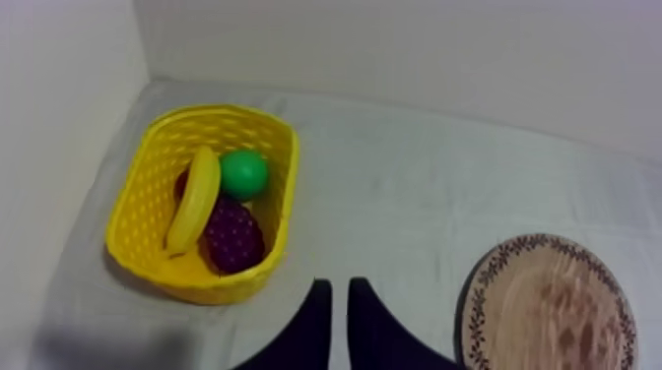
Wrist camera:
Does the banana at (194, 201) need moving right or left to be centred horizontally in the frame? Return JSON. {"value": "right"}
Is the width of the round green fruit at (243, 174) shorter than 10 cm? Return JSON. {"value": true}
